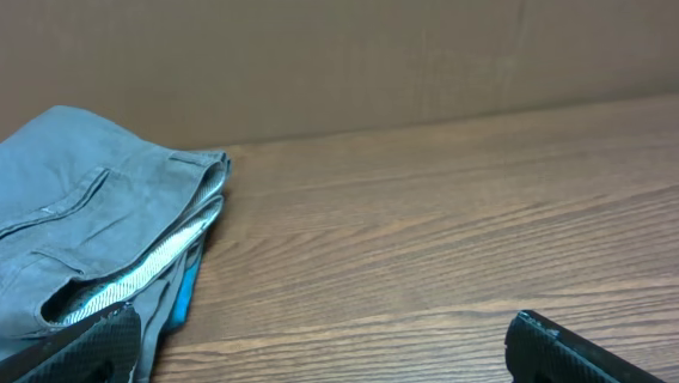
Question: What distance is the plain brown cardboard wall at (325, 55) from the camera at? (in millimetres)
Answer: 549 mm

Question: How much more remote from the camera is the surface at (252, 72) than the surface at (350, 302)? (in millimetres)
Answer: 224 mm

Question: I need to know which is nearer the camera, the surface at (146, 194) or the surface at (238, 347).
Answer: the surface at (238, 347)

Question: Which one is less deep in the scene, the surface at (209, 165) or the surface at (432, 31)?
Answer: the surface at (209, 165)

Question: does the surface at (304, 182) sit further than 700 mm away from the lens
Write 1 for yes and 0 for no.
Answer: 0

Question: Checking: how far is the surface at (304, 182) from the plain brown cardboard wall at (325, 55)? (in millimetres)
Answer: 190 mm

